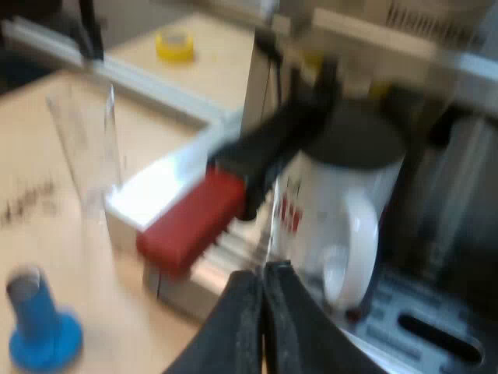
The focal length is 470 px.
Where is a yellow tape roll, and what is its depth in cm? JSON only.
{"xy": [173, 44], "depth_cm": 76.6}
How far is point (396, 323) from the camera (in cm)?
34.3
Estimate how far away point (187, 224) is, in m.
0.193
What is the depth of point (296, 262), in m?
0.334
